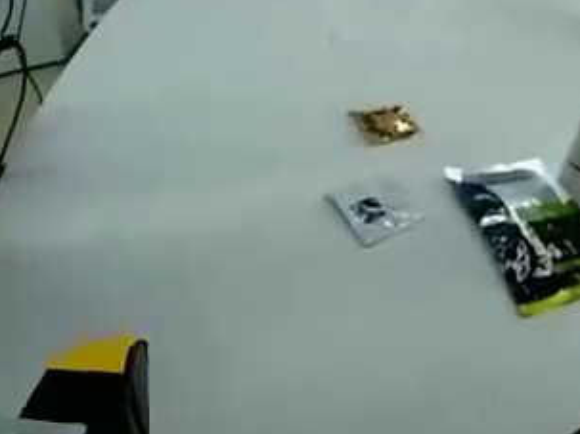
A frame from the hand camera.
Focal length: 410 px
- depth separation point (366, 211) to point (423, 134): 74 mm
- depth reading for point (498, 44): 591 mm
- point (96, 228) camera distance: 323 mm
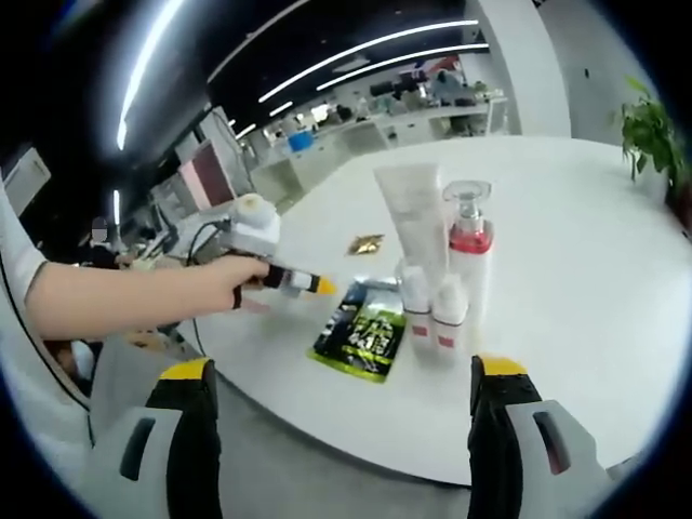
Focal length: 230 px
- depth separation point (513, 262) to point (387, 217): 239 mm
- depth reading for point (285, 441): 204 mm
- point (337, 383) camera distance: 243 mm
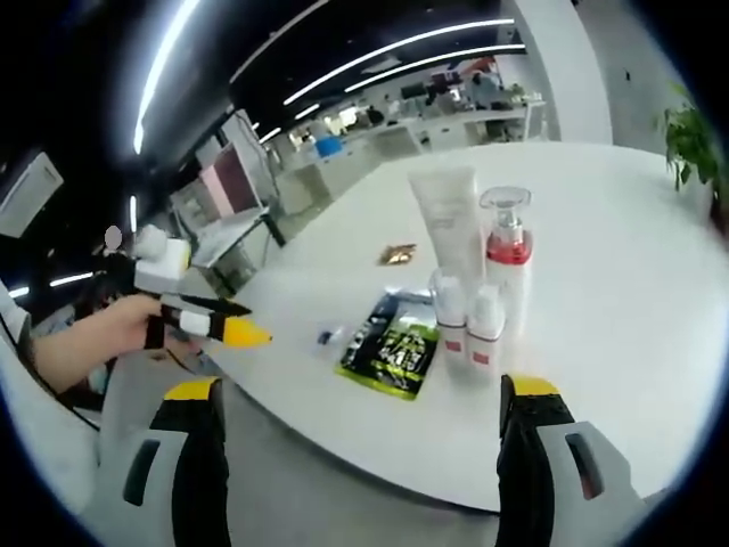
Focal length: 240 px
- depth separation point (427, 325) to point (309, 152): 2729 mm
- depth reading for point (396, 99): 3468 mm
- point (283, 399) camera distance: 283 mm
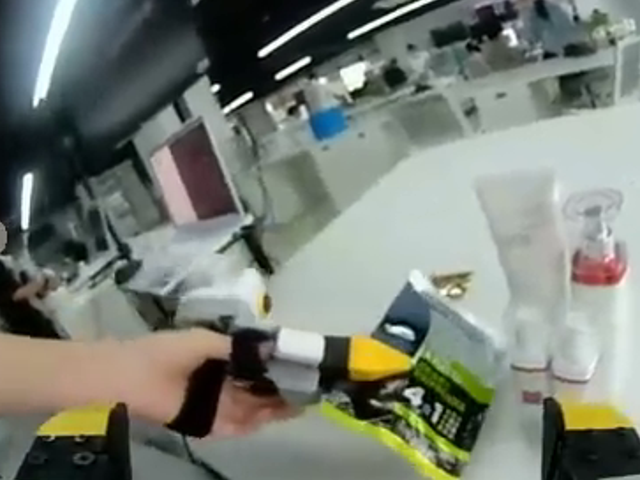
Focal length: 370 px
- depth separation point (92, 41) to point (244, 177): 3025 mm
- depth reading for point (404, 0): 3615 mm
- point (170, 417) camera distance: 228 mm
